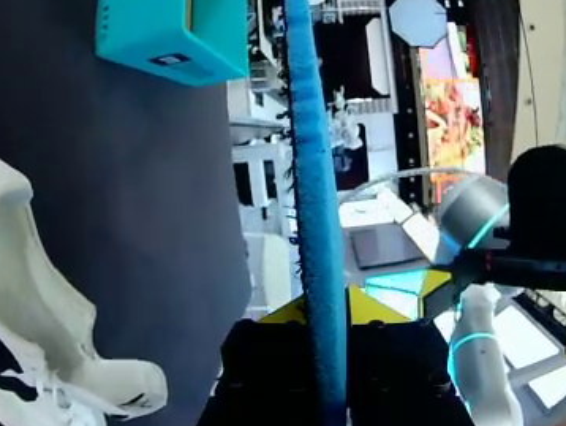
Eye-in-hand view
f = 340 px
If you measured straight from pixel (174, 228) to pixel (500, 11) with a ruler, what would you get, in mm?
6688mm
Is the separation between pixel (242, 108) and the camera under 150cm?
no
